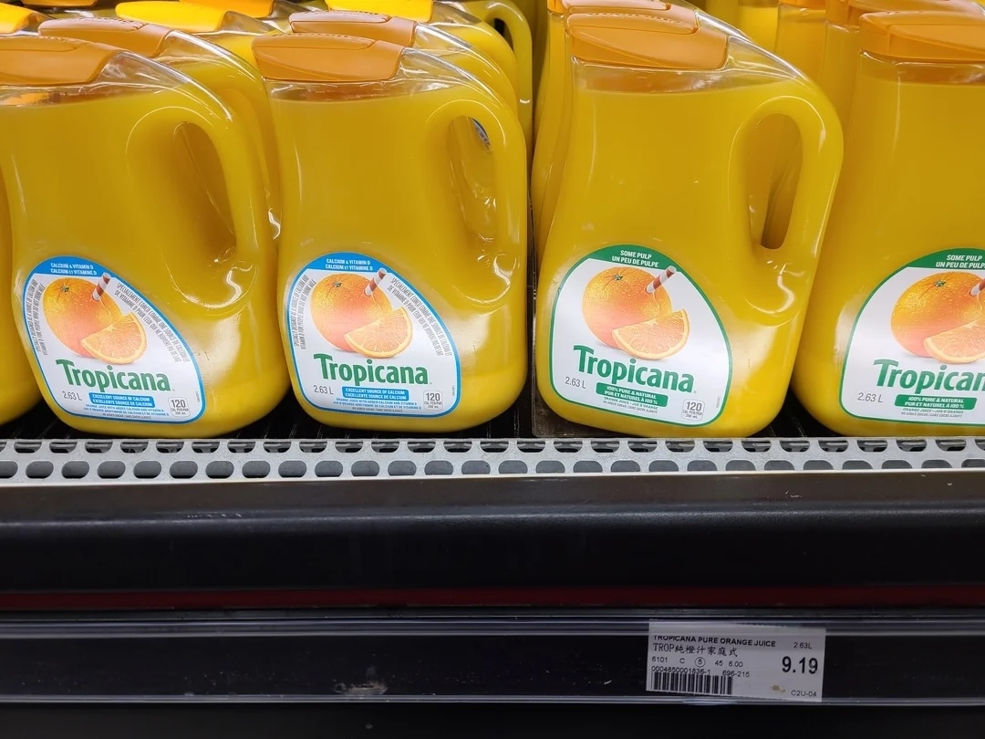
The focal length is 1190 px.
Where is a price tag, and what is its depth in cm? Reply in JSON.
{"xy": [737, 660], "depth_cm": 71.4}
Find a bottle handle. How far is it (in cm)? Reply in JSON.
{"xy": [805, 200], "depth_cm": 69.5}
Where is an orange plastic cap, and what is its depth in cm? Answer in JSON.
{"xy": [647, 39], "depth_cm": 65.3}
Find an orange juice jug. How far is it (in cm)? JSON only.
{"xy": [674, 233], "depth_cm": 70.6}
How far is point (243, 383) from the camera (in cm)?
77.2
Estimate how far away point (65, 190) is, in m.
0.712
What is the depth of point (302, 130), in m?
0.697
